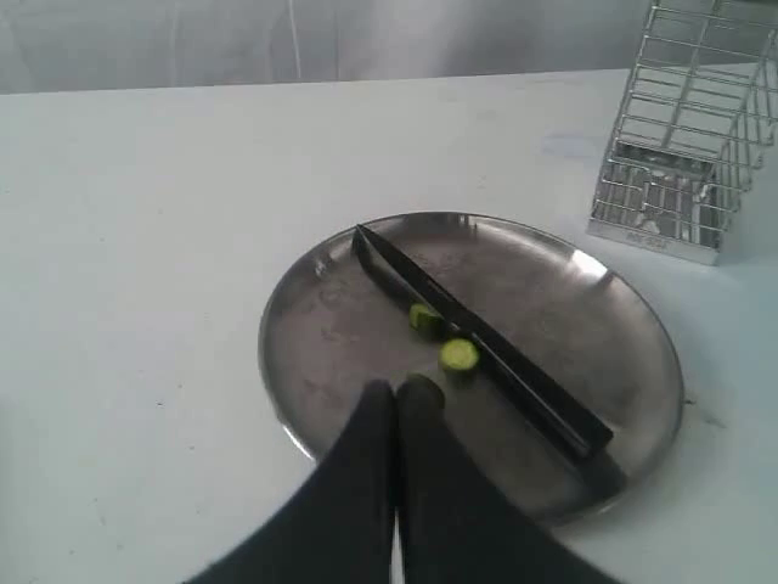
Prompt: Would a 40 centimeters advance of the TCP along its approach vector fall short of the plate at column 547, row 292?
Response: no

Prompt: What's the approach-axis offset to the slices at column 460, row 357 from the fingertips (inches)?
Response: around 8.8 inches

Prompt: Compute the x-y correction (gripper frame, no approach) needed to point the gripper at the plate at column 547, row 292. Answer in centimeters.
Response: 11.3 centimeters to the right, then 9.7 centimeters down

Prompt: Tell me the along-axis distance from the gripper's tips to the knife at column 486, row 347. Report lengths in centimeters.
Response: around 22.6 centimeters

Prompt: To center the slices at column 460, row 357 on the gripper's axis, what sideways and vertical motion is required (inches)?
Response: 1.7 inches to the right, then 4.3 inches down

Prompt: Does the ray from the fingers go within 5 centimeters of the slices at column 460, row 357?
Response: no

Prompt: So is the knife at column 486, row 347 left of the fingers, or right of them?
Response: right

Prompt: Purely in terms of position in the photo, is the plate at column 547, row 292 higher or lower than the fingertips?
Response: higher

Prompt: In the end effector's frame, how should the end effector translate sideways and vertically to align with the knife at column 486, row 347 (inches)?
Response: 2.3 inches to the right, then 4.1 inches down

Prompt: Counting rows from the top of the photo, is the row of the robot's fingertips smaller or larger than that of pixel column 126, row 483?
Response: smaller

